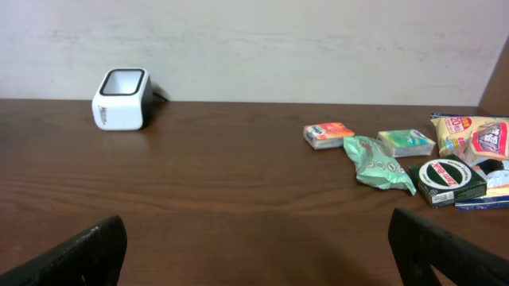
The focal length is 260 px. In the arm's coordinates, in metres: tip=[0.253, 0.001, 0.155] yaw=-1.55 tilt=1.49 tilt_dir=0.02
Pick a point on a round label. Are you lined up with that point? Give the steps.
Round label: pixel (445, 179)
Going straight down, the gripper lands: below the picture
Gap right in the picture ≈ 0.256 m
Gap up in the picture ≈ 0.208 m
Picture right, in the arm's axes = (cos(yaw), sin(yaw)) = (cos(-1.55), sin(-1.55)) = (0.021, -1.000)
Picture up, in the arm's axes = (-sin(yaw), cos(yaw)) = (1.000, 0.021)
Move = gap right × picture right + gap up × picture up = 0.256 × (0.021, -1.000) + 0.208 × (1.000, 0.021) = (0.213, -0.252) m
Target = tip + move = (0.253, 0.001) + (0.213, -0.252) = (0.466, -0.251) m
Length of the move = √(0.213² + (-0.252)²) = 0.330 m
Lined up (within 0.02 m)? 0.330 ≥ 0.02, so no
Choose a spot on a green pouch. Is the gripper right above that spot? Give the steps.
Green pouch: pixel (378, 165)
Going straight down, the gripper lands: below the picture
Gap right in the picture ≈ 0.174 m
Gap up in the picture ≈ 0.229 m
Picture right, in the arm's axes = (cos(yaw), sin(yaw)) = (cos(-1.55), sin(-1.55)) = (0.021, -1.000)
Picture up, in the arm's axes = (-sin(yaw), cos(yaw)) = (1.000, 0.021)
Move = gap right × picture right + gap up × picture up = 0.174 × (0.021, -1.000) + 0.229 × (1.000, 0.021) = (0.233, -0.169) m
Target = tip + move = (0.253, 0.001) + (0.233, -0.169) = (0.486, -0.168) m
Length of the move = √(0.233² + (-0.169)²) = 0.288 m
Lined up (within 0.02 m)? 0.288 ≥ 0.02, so no
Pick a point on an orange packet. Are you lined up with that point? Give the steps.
Orange packet: pixel (328, 134)
Going straight down, the gripper lands: below the picture
Gap right in the picture ≈ 0.129 m
Gap up in the picture ≈ 0.327 m
Picture right, in the arm's axes = (cos(yaw), sin(yaw)) = (cos(-1.55), sin(-1.55)) = (0.021, -1.000)
Picture up, in the arm's axes = (-sin(yaw), cos(yaw)) = (1.000, 0.021)
Move = gap right × picture right + gap up × picture up = 0.129 × (0.021, -1.000) + 0.327 × (1.000, 0.021) = (0.330, -0.122) m
Target = tip + move = (0.253, 0.001) + (0.330, -0.122) = (0.583, -0.121) m
Length of the move = √(0.330² + (-0.122)²) = 0.352 m
Lined up (within 0.02 m)? 0.352 ≥ 0.02, so no
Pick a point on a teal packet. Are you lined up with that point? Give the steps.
Teal packet: pixel (407, 142)
Going straight down, the gripper lands: below the picture
Gap right in the picture ≈ 0.255 m
Gap up in the picture ≈ 0.305 m
Picture right, in the arm's axes = (cos(yaw), sin(yaw)) = (cos(-1.55), sin(-1.55)) = (0.021, -1.000)
Picture up, in the arm's axes = (-sin(yaw), cos(yaw)) = (1.000, 0.021)
Move = gap right × picture right + gap up × picture up = 0.255 × (0.021, -1.000) + 0.305 × (1.000, 0.021) = (0.310, -0.249) m
Target = tip + move = (0.253, 0.001) + (0.310, -0.249) = (0.563, -0.248) m
Length of the move = √(0.310² + (-0.249)²) = 0.398 m
Lined up (within 0.02 m)? 0.398 ≥ 0.02, so no
